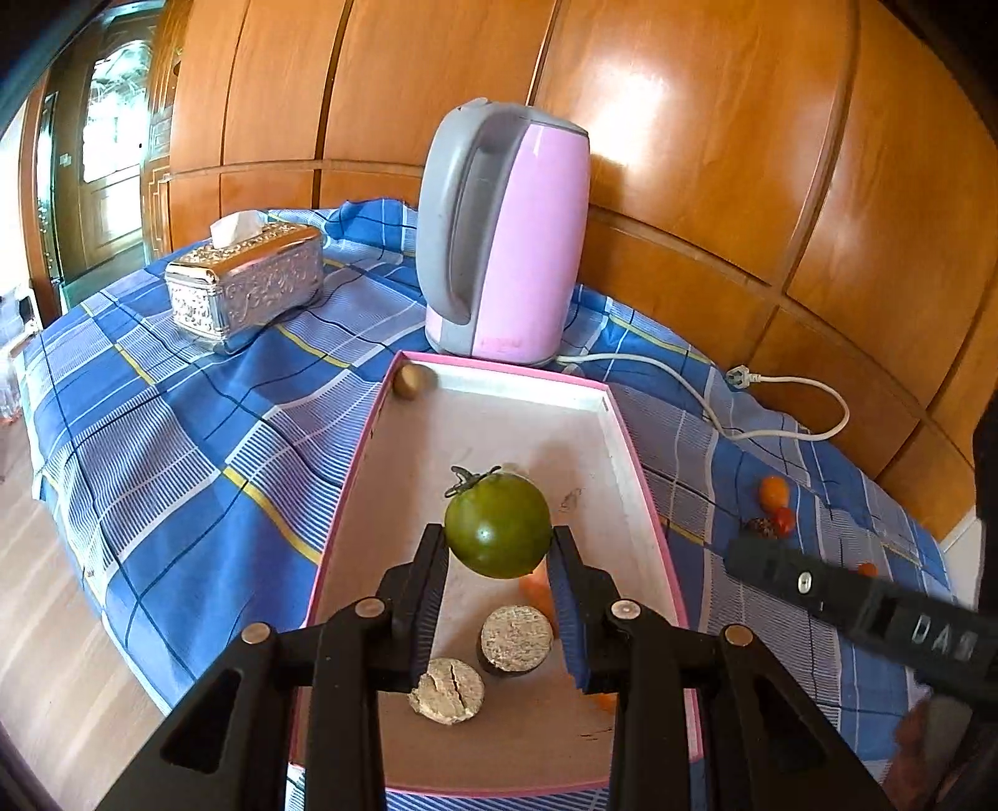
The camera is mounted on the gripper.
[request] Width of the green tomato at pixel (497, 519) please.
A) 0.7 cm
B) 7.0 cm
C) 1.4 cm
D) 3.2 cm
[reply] D
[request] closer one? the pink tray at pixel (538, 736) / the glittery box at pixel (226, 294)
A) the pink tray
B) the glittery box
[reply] A
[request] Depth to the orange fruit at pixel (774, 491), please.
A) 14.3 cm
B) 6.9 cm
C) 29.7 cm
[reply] C
